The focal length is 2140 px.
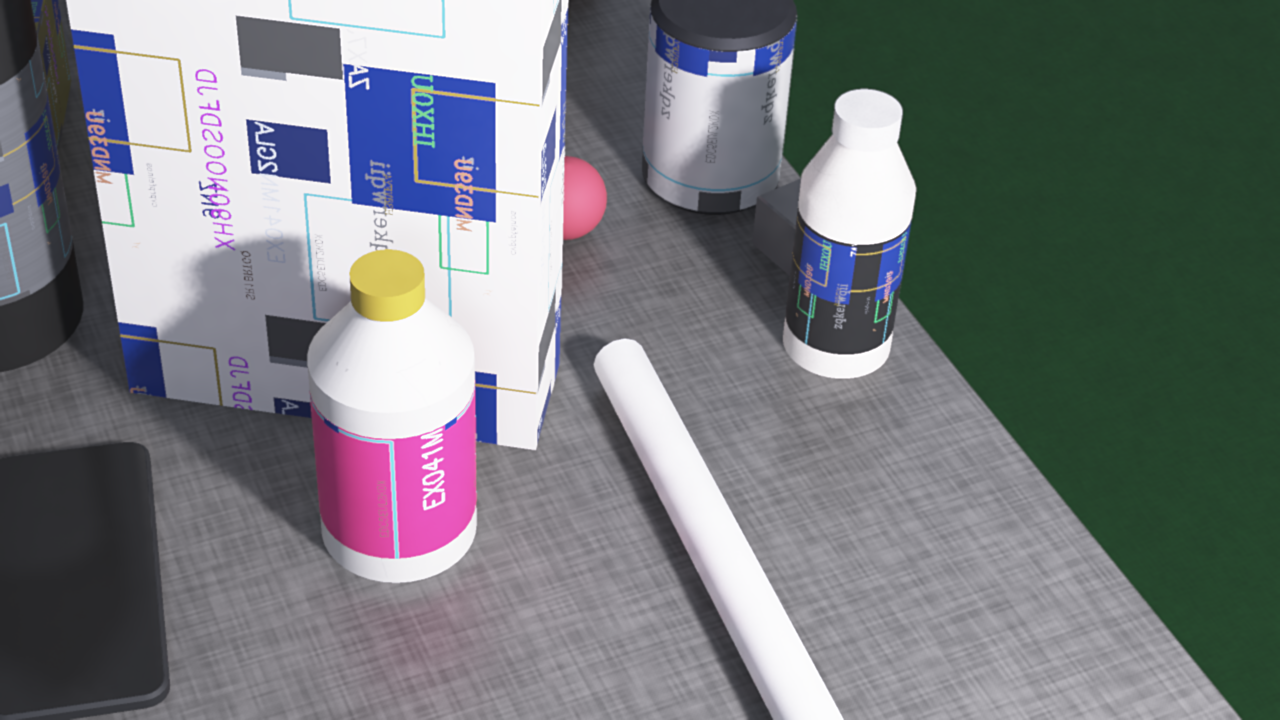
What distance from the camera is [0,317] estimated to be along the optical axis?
3.258ft

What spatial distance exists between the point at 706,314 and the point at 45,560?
342 mm

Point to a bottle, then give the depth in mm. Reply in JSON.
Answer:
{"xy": [850, 242], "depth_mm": 980}

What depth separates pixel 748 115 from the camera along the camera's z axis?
1082 mm

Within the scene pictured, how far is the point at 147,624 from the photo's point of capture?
0.892 m

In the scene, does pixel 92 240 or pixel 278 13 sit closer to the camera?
pixel 278 13

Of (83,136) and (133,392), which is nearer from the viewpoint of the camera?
(133,392)

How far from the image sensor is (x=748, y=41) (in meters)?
1.054

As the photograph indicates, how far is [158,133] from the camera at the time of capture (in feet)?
2.952

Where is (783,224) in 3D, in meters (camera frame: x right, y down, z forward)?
(0.072, -0.068, 1.077)

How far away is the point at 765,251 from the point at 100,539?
370 mm

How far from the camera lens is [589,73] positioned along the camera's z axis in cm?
121.8

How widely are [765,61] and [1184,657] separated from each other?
0.357m

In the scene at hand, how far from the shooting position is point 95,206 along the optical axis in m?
1.110

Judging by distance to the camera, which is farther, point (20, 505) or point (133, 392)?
point (133, 392)

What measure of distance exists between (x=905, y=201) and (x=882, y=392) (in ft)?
0.335

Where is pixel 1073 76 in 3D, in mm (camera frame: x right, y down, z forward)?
(591, -387, 2921)

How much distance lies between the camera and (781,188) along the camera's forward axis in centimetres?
109.2
